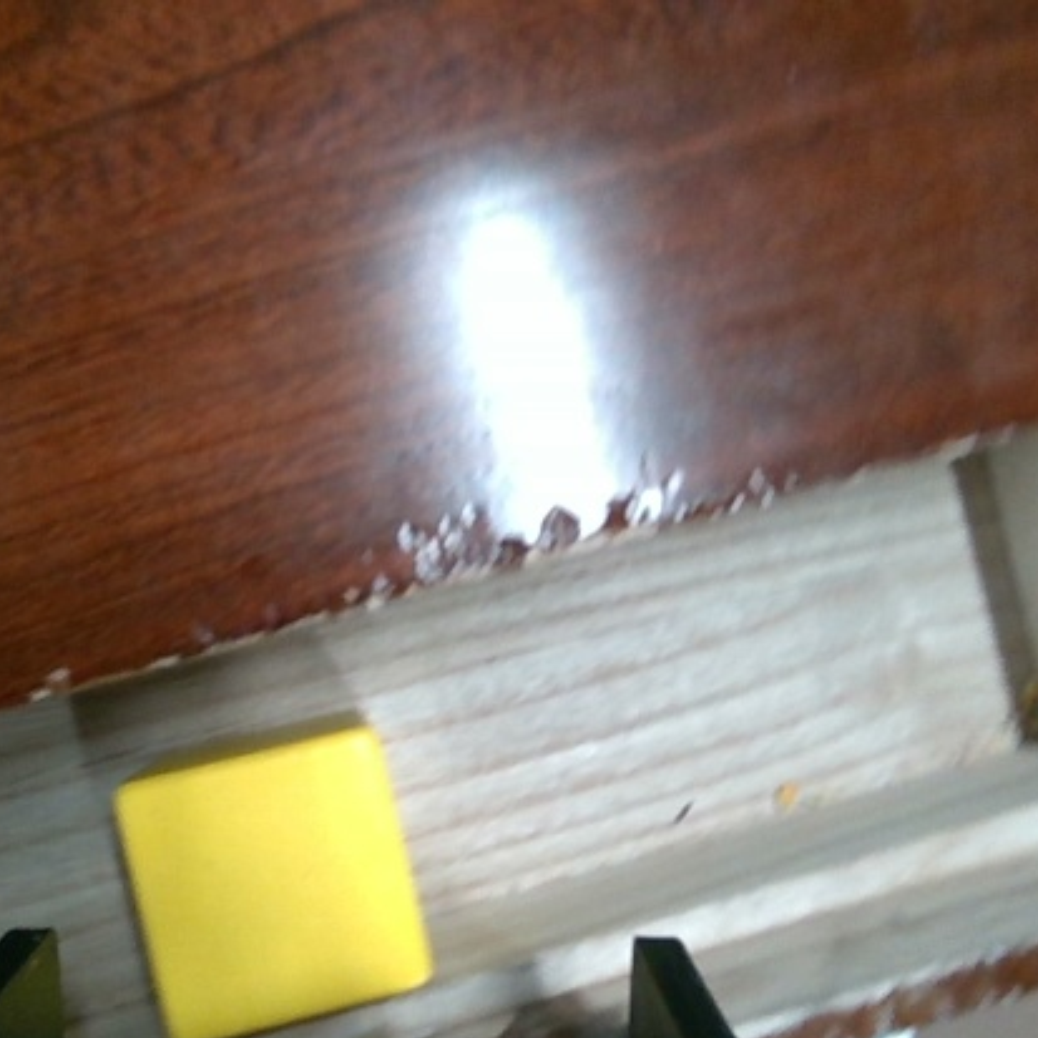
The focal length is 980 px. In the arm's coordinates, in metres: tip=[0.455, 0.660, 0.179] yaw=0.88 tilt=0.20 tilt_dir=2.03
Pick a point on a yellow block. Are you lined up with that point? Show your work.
Yellow block: at (267, 880)
Where the gripper would land: (352, 934)
Error right in the image ≈ -0.016 m
Error up in the image ≈ 0.010 m
Image right, in the arm's axes = (cos(yaw), sin(yaw)) = (cos(0.88), sin(0.88)) = (0.637, 0.771)
Image up, in the arm's axes = (-sin(yaw), cos(yaw)) = (-0.771, 0.637)
Move = error right * image right + error up * image up = -0.016 * (0.637, 0.771) + 0.010 * (-0.771, 0.637) = (-0.018, -0.006) m
New position = tip + move = (0.455, 0.660) + (-0.018, -0.006) = (0.437, 0.654) m
Distance to move = sqrt((-0.018)^2 + (-0.006)^2) = 0.019 m
Lined up (within 0.02 m)? 0.019 < 0.02, so yes
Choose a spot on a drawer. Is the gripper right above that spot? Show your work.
Drawer: at (740, 679)
Where the gripper would land: (352, 934)
Error right in the image ≈ 0.097 m
Error up in the image ≈ 0.045 m
Image right, in the arm's axes = (cos(yaw), sin(yaw)) = (cos(0.88), sin(0.88)) = (0.637, 0.771)
Image up, in the arm's axes = (-sin(yaw), cos(yaw)) = (-0.771, 0.637)
Move = error right * image right + error up * image up = 0.097 * (0.637, 0.771) + 0.045 * (-0.771, 0.637) = (0.027, 0.103) m
New position = tip + move = (0.455, 0.660) + (0.027, 0.103) = (0.482, 0.763) m
Distance to move = sqrt(0.027^2 + 0.103^2) = 0.106 m
Lined up (within 0.02 m)? 0.106 >= 0.02, so no
